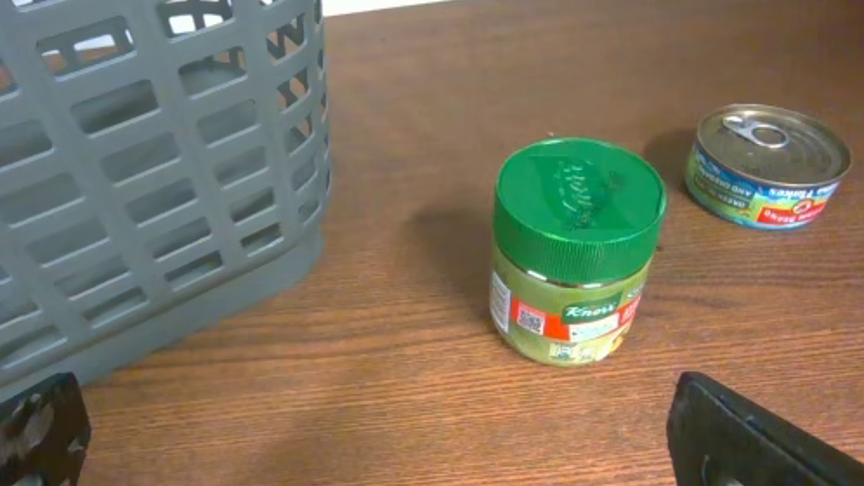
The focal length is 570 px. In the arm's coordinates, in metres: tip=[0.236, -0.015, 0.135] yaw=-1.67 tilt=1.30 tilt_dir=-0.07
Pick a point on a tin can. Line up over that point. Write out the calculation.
Tin can: at (771, 162)
Going straight down, the gripper lands: below the image
Gap right in the image ≈ 0.201 m
Gap up in the image ≈ 0.195 m
Image right, in the arm's axes = (cos(yaw), sin(yaw)) = (cos(-1.67), sin(-1.67)) = (-0.099, -0.995)
Image up, in the arm's axes = (-sin(yaw), cos(yaw)) = (0.995, -0.099)
Move = gap right × image right + gap up × image up = 0.201 × (-0.099, -0.995) + 0.195 × (0.995, -0.099) = (0.174, -0.219) m
New position = tip + move = (0.236, -0.015) + (0.174, -0.219) = (0.410, -0.234) m
Distance to move = √(0.174² + (-0.219)²) = 0.280 m
Lined up to begin with (within 0.02 m)? 0.280 ≥ 0.02, so no
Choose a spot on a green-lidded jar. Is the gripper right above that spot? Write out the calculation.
Green-lidded jar: at (578, 249)
Going straight down, the gripper lands: below the image
Gap right in the image ≈ 0.065 m
Gap up in the image ≈ 0.094 m
Image right, in the arm's axes = (cos(yaw), sin(yaw)) = (cos(-1.67), sin(-1.67)) = (-0.099, -0.995)
Image up, in the arm's axes = (-sin(yaw), cos(yaw)) = (0.995, -0.099)
Move = gap right × image right + gap up × image up = 0.065 × (-0.099, -0.995) + 0.094 × (0.995, -0.099) = (0.087, -0.074) m
New position = tip + move = (0.236, -0.015) + (0.087, -0.074) = (0.323, -0.089) m
Distance to move = √(0.087² + (-0.074)²) = 0.114 m
Lined up (within 0.02 m)? 0.114 ≥ 0.02, so no
